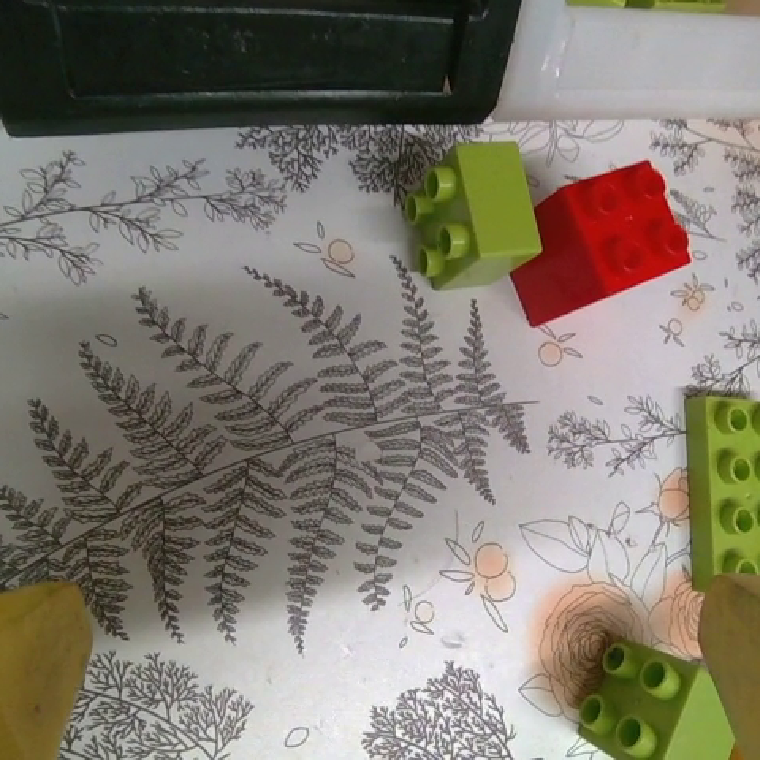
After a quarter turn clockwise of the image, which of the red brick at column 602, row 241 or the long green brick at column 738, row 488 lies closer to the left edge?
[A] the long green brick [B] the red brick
A
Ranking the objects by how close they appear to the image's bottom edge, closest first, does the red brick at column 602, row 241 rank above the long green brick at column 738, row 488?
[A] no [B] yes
A
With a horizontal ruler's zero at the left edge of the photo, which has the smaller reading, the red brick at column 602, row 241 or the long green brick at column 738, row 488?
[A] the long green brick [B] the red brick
B
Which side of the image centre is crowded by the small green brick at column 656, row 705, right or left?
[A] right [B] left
A
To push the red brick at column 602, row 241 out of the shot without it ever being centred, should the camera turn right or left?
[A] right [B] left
B
